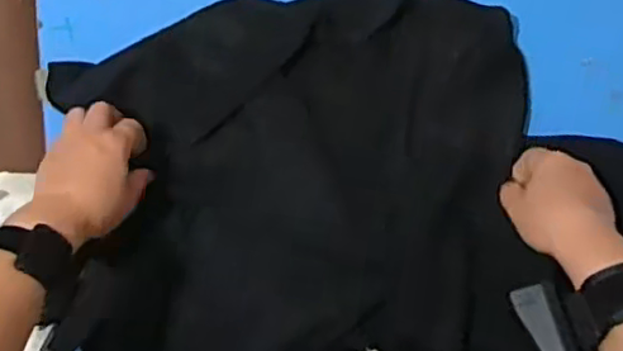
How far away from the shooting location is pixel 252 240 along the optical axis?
62.0 centimetres

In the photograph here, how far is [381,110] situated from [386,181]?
0.198ft

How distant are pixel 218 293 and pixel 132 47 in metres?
0.220

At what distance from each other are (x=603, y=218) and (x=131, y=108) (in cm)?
37.5

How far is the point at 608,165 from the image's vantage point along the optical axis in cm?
63.4

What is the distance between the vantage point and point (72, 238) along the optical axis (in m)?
0.492

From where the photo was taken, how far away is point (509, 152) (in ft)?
2.018

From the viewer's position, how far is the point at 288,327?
603mm

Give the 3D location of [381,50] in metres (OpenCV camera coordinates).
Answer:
(0.059, -0.106, 0.633)

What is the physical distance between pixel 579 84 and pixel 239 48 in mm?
314

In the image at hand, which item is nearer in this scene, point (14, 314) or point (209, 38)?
point (14, 314)

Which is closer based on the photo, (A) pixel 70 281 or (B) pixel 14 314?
(B) pixel 14 314

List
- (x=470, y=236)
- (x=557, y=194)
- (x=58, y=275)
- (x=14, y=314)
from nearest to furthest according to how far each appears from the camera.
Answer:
(x=14, y=314), (x=58, y=275), (x=557, y=194), (x=470, y=236)

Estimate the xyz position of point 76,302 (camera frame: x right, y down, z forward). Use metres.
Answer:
(-0.156, 0.084, 0.491)

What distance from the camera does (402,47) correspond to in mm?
632

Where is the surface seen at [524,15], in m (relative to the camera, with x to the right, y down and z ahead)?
(0.199, -0.149, 0.703)

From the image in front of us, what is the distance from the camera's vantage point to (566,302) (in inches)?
19.53

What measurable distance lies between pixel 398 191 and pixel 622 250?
0.183 m

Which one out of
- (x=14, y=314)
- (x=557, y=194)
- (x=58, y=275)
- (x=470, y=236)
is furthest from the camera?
(x=470, y=236)

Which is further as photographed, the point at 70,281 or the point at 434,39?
the point at 434,39

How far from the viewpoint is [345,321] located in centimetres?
59.8

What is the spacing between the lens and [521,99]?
2.055 ft

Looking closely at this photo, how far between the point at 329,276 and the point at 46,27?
0.330 metres
